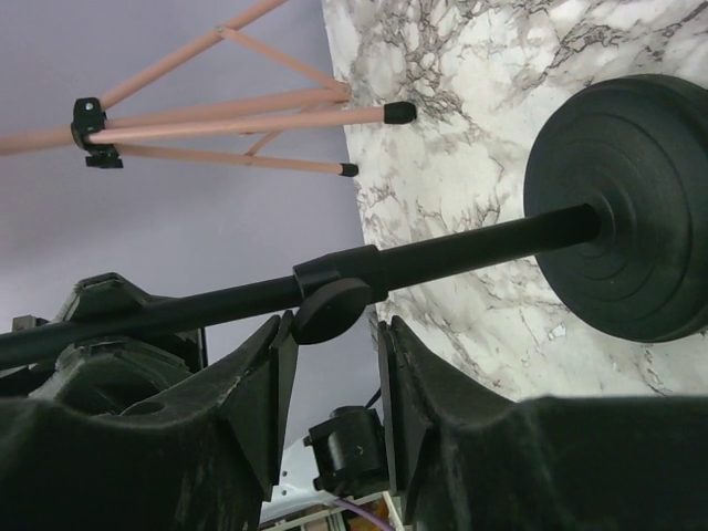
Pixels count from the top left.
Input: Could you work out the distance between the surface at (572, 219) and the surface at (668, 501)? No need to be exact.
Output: 16 centimeters
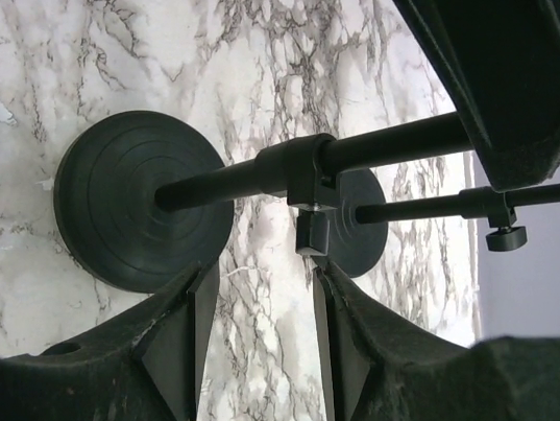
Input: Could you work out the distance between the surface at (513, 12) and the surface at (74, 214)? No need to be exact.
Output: 21 centimeters
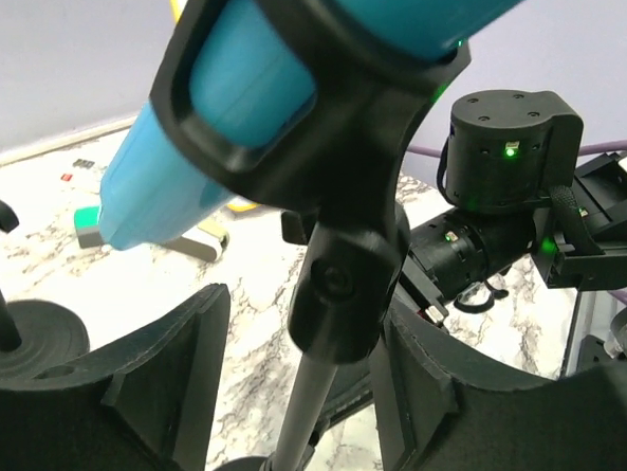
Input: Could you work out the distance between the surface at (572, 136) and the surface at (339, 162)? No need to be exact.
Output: 21 centimeters
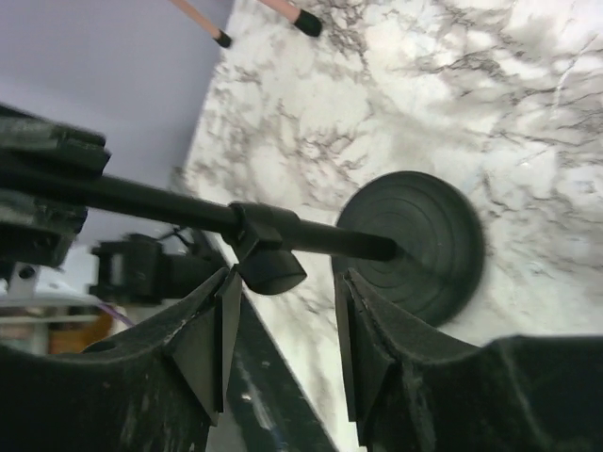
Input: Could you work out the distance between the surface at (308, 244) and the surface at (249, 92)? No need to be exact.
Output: 39 centimeters
